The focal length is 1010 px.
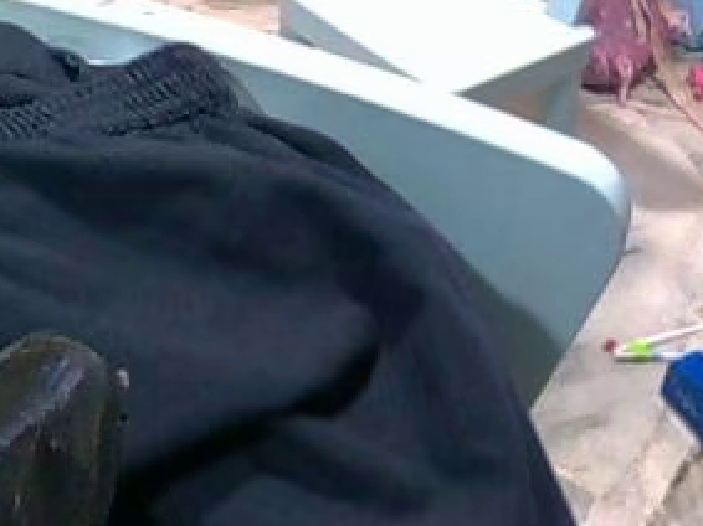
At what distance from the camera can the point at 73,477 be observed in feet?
0.29

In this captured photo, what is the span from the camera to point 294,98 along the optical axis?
1.234ft

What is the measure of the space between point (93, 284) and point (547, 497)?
12.4cm

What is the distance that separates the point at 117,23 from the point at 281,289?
0.623ft

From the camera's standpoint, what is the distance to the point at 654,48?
1470 mm

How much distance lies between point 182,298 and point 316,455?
0.05 m

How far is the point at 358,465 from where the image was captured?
23.3 centimetres

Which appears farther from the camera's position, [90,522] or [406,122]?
[406,122]

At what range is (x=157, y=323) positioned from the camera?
0.801ft

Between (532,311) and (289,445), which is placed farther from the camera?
(532,311)

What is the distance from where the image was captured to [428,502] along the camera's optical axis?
23.3cm

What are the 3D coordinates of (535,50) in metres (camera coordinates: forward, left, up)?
(1.038, -0.189, 0.216)

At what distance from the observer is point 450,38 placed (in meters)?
1.04

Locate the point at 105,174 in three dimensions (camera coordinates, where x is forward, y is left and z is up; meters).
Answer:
(0.255, 0.061, 0.022)

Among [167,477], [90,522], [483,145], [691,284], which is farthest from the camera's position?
[691,284]

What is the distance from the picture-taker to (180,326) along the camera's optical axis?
0.804 ft

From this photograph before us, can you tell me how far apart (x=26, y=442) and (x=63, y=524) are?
0.040 feet

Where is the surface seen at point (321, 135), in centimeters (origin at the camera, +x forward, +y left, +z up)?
(35.3, 1.0, 4.4)

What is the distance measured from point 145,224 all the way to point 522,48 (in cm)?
84.2

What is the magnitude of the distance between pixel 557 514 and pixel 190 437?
0.09 metres

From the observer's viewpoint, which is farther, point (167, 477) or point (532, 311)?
point (532, 311)

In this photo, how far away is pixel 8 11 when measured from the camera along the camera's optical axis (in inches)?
16.50

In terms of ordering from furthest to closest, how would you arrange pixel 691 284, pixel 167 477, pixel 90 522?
pixel 691 284 → pixel 167 477 → pixel 90 522
